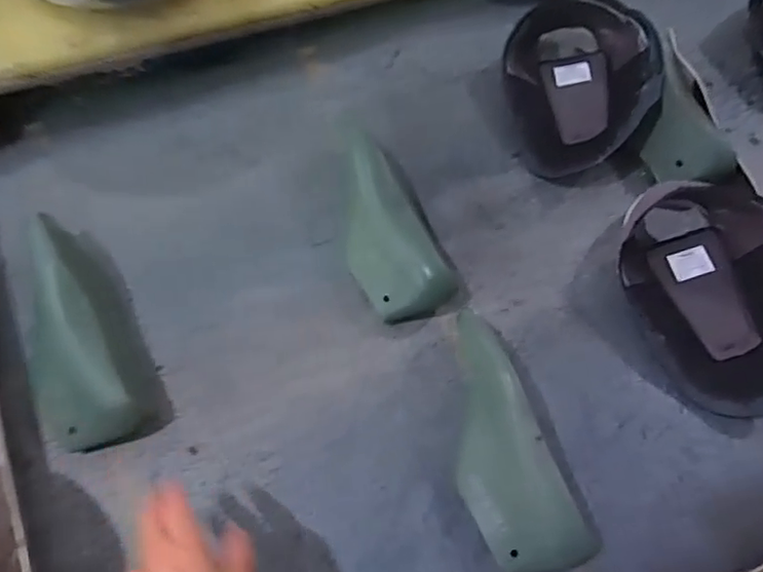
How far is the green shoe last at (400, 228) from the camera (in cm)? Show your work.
Opposite edges: (348, 133), (443, 307)
True size ≈ 21.2 cm
Size in pixels = √((443 - 348)² + (307 - 133)²) = 198 px
Focal length ≈ 610 px
Distance from the camera = focal length × true size / size in pixels = 610 × 21.2 / 198 = 65.3 cm
